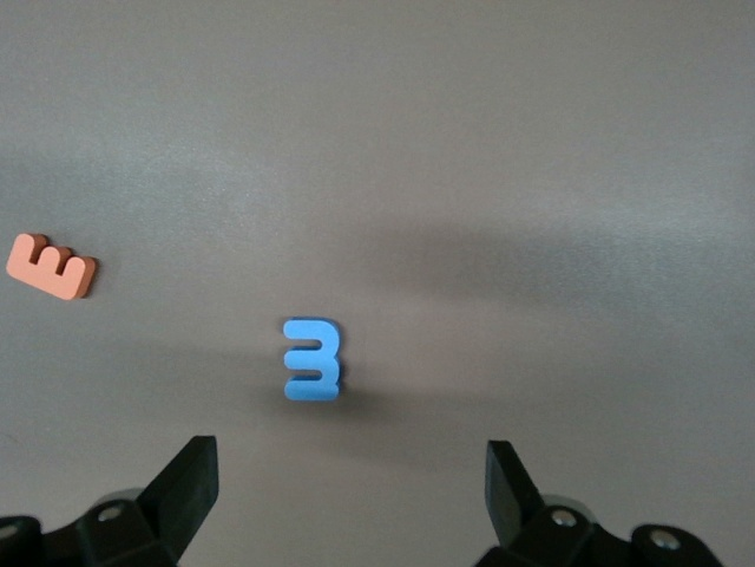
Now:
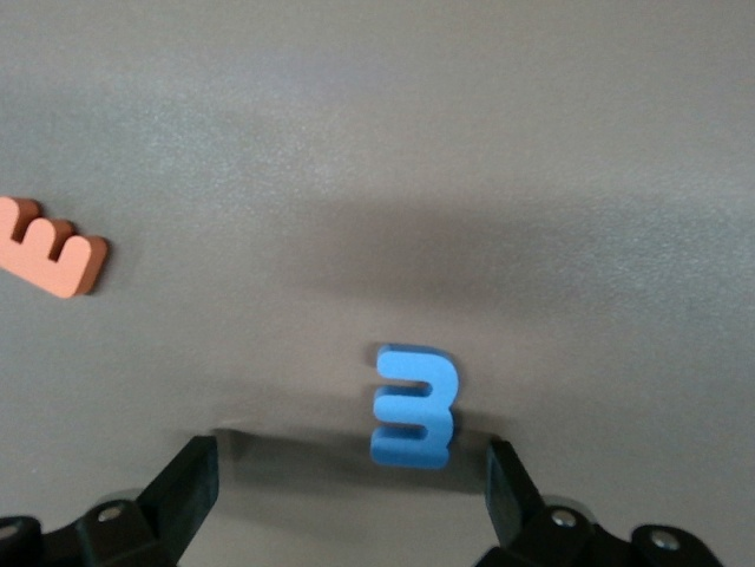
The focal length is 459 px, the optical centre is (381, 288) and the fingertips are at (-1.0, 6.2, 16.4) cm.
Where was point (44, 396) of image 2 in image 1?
[53, 373]
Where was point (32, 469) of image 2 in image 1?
[47, 428]
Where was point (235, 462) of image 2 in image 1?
[190, 411]
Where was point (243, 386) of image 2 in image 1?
[194, 354]
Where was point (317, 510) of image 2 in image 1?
[252, 440]
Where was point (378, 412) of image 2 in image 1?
[287, 363]
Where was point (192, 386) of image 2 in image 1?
[159, 357]
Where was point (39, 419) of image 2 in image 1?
[51, 390]
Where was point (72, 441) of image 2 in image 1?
[75, 404]
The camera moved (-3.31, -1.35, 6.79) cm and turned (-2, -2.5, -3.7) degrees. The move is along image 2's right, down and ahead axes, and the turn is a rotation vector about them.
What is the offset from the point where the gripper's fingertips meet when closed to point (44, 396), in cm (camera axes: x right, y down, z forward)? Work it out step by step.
Same point in image 1: (53, 373)
Lens distortion: small
Without the rotation = (53, 373) rotated by (2, 2.5, 3.7) degrees = (80, 334)
Shift in y = 334 - 396 = -62 px
Pixels from centre = 334 - 288 = 46 px
Depth = (focal length × move down - pixels from centre × move ahead) / shift = (459 × (-1.35) - 46 × 6.79) / (-62) = (-619.65 - 312.34) / (-62) = -931.99 / (-62) = 15.0 cm
Right of the camera ≈ -11.2 cm
Down from the camera ≈ 3.6 cm
From the fingertips = (right, down, depth) - fingertips = (-11.2, 3.6, 15.0) - (-1.0, 6.2, 16.4) = (-10.2, -2.6, -1.4) cm
If I closed now, would that point be between the fingertips? no
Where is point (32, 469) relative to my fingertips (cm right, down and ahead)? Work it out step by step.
Same point in image 1: (47, 428)
Lens distortion: small
Without the rotation = (47, 428) rotated by (2, 2.5, 3.7) degrees = (72, 386)
Shift in y = 386 - 469 = -83 px
Pixels from centre = 386 - 288 = 98 px
Depth = (focal length × move down - pixels from centre × move ahead) / shift = (459 × (-1.35) - 98 × 6.79) / (-83) = (-619.65 - 665.42) / (-83) = -1285.07 / (-83) = 15.5 cm
Right of the camera = (x - centre x) × depth / focal length = (32 - 381) × 15.5 / 459 = -11.8 cm
Down from the camera = (y - centre y) × depth / focal length = (469 - 288) × 15.5 / 459 = 6.1 cm
From the fingertips = (right, down, depth) - fingertips = (-11.8, 6.1, 15.5) - (-1.0, 6.2, 16.4) = (-10.8, -0.1, -0.9) cm
If I closed now, would that point be between the fingertips? no
